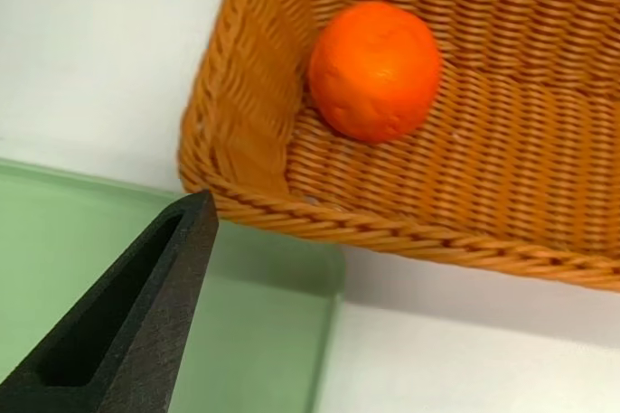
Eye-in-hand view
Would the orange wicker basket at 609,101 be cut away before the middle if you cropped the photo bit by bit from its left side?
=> No.
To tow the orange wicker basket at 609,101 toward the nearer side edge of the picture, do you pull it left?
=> No.
